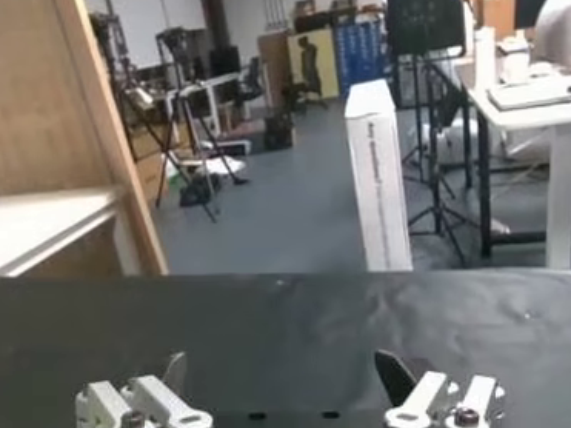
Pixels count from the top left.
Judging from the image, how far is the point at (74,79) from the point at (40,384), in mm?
Approximately 1319 millimeters.
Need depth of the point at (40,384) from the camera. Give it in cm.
52.7 centimeters.
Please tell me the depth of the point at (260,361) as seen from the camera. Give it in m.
The point at (260,361) sits about 0.504 meters away.
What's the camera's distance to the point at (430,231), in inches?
Its depth is about 103.5 inches.
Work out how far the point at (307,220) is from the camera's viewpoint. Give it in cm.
Around 326.1 centimeters.
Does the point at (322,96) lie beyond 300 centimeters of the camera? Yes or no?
yes
